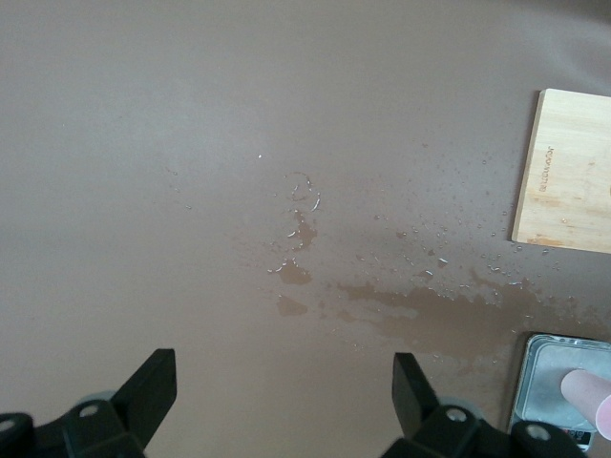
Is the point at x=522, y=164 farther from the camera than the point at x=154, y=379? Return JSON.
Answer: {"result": true}
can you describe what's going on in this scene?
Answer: a dull greyish-brown surface has a wet patch and scattered droplets on it. a light wooden board sits at the right edge, and below it is a shiny silvery item with a pink cup-like thing on top. two black gripper fingers show at the bottom.
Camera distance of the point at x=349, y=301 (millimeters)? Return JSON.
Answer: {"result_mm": 609}
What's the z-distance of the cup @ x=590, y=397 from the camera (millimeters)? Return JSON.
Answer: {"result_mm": 532}
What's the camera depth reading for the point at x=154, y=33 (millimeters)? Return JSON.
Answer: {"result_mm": 547}
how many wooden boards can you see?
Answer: just one
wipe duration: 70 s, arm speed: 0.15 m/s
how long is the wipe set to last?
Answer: 70 seconds
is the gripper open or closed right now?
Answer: the gripper is open, with a wide gap between its two fingers.
